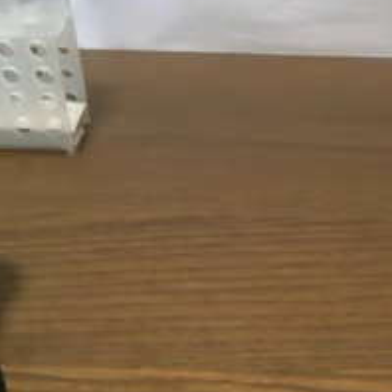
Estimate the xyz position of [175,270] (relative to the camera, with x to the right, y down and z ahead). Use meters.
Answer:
(-0.010, 0.041, 0.372)

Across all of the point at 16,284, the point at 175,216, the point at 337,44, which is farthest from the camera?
the point at 337,44

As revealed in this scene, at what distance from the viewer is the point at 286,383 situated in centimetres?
30.0

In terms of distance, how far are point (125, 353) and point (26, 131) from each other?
21.6 cm

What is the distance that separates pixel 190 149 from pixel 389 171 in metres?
0.14

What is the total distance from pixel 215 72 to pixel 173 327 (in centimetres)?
30.8

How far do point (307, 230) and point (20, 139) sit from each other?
0.22 meters

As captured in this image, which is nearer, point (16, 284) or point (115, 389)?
point (115, 389)

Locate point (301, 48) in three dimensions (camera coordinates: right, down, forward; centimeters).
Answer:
(10.3, -14.3, 61.5)

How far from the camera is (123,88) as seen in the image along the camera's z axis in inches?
22.50

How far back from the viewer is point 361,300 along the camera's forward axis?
1.115 feet

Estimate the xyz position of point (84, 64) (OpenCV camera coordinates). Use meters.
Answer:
(-0.098, -0.121, 0.615)

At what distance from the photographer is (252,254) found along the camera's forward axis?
378 millimetres

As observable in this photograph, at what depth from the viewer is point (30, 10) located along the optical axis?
47.5cm

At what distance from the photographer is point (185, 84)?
0.57 m

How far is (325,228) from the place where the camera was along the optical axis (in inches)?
15.43

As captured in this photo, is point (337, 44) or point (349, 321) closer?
point (349, 321)

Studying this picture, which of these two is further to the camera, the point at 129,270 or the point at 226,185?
the point at 226,185

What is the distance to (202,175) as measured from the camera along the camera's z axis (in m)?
0.45

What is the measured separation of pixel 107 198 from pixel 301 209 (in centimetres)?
12.5

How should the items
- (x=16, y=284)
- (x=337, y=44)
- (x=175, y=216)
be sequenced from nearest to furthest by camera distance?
(x=16, y=284), (x=175, y=216), (x=337, y=44)

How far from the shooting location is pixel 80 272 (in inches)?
14.84

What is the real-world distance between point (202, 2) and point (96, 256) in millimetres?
312
